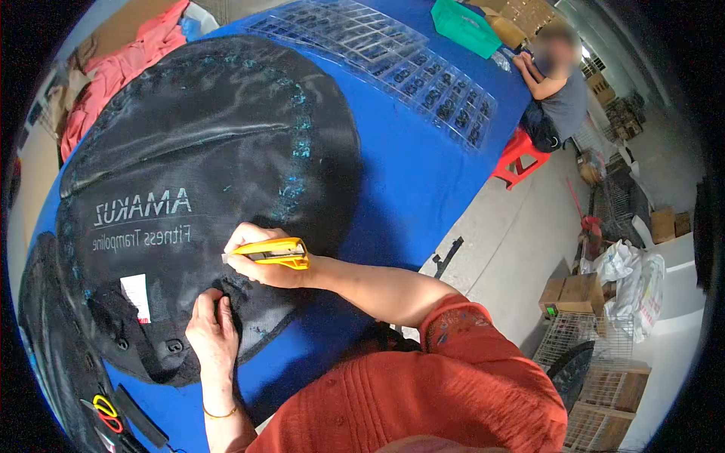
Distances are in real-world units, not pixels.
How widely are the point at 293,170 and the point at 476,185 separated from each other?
42.7 cm

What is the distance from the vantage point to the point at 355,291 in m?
0.332

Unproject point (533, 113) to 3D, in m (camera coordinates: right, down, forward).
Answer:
(0.992, -0.702, 0.895)

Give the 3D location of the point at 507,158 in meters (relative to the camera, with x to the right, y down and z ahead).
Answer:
(1.047, -0.547, 1.319)

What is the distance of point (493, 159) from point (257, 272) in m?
0.639

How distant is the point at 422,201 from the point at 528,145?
122.4 centimetres

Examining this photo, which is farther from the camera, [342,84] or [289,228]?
[342,84]

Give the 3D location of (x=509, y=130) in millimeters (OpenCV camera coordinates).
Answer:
(517, -363, 609)

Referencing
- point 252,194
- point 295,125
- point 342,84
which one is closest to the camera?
point 252,194

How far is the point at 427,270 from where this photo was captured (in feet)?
4.000

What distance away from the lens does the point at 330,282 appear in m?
0.325

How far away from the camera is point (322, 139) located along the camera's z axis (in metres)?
0.420

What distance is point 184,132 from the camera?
13.96 inches

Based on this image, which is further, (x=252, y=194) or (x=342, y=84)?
(x=342, y=84)

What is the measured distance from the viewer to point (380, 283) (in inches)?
13.30

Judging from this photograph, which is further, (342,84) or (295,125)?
(342,84)

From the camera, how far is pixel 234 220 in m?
0.353

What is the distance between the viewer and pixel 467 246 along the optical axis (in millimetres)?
1313

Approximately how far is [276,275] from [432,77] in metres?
0.679

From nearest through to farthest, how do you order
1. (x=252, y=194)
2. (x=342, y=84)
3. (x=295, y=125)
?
(x=252, y=194), (x=295, y=125), (x=342, y=84)

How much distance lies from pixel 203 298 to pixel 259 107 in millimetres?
390

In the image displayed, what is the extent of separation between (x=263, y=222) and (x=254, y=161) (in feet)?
0.382

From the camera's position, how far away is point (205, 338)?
0.808 feet
